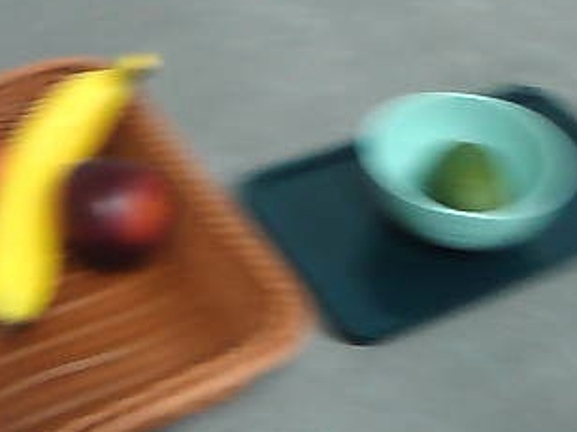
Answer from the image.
Query: A person stands in front of the camera, facing it. Which of their hands, right or left, is nearer to the banana at column 14, row 253?
Result: Right.
Query: If you cropped inward from the right edge of this photo, which would be cut off first, the banana at column 14, row 253 or the avocado at column 466, row 182?
Result: The avocado.
Query: If this picture were projected onto a screen, which side would the avocado at column 466, row 182 be on for the audience in front: left or right?
Result: Right.
